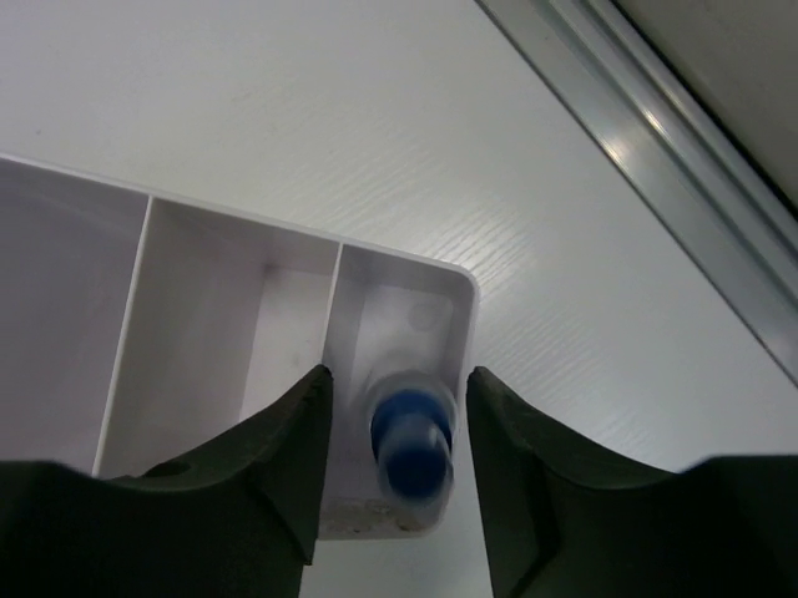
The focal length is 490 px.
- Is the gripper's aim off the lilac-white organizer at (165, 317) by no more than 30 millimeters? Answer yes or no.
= no
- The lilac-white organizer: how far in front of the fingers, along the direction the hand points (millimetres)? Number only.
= 13
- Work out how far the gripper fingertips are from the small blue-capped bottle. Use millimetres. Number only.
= 31
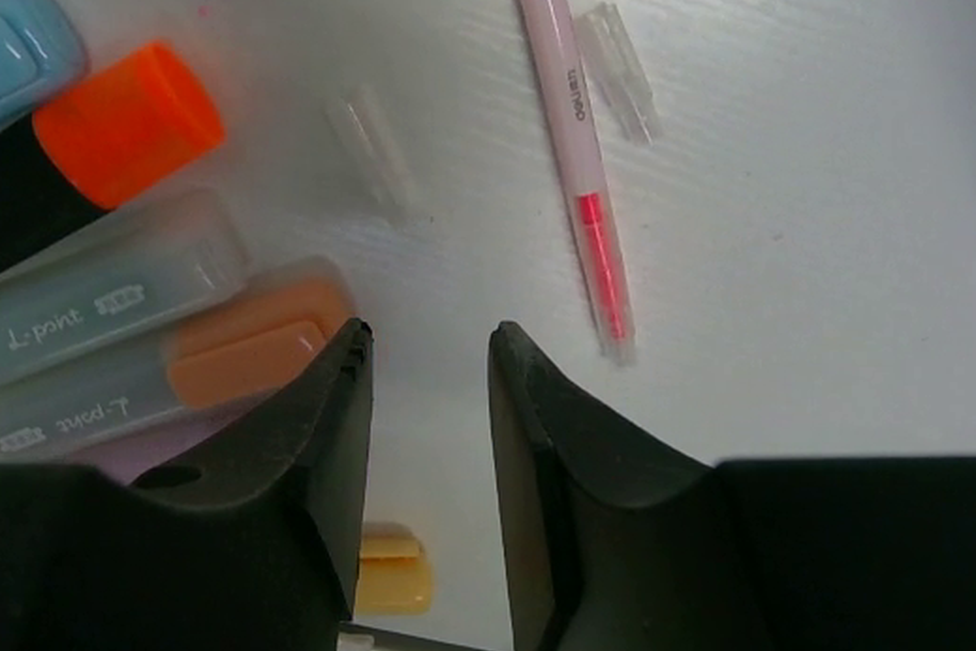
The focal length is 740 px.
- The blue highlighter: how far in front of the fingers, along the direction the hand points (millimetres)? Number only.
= 43
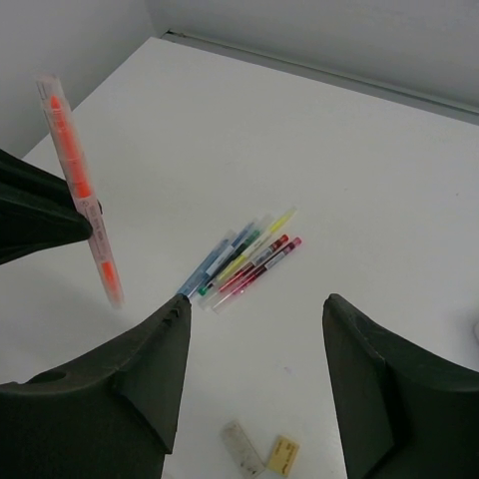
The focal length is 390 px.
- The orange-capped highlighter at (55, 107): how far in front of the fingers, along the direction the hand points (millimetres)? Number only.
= 50
